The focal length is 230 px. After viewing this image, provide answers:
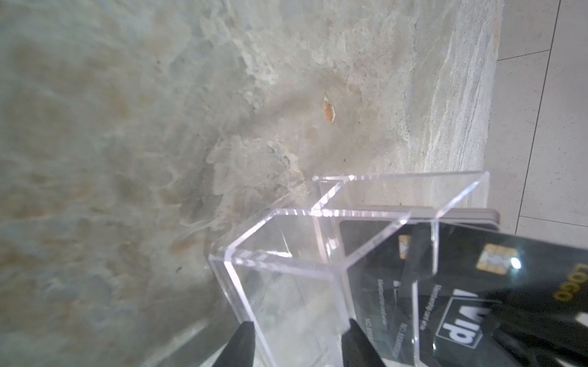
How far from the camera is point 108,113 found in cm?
6.1

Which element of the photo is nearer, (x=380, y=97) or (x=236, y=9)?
(x=236, y=9)

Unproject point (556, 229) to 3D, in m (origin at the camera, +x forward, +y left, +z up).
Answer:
(0.398, -0.469, -0.076)

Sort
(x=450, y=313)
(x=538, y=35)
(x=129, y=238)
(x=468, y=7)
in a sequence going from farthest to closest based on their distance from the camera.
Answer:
1. (x=538, y=35)
2. (x=468, y=7)
3. (x=450, y=313)
4. (x=129, y=238)

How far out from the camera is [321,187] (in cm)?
11.7

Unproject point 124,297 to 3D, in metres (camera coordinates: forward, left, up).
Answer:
(0.066, 0.050, -0.031)

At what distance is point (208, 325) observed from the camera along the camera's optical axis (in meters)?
0.084

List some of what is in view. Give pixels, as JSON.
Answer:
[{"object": "black credit card", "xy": [514, 277]}, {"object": "small clear plastic box", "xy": [289, 266]}]

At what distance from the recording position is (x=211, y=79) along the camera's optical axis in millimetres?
77

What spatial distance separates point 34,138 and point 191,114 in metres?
0.035

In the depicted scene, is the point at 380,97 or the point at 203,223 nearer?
the point at 203,223

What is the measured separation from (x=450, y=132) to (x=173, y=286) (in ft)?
0.891

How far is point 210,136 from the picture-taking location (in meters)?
0.079

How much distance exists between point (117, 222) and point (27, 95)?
3.2cm

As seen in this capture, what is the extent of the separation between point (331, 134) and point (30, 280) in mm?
112

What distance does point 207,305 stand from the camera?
8.3 cm

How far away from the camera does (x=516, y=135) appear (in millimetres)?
413

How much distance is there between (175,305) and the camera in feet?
0.249
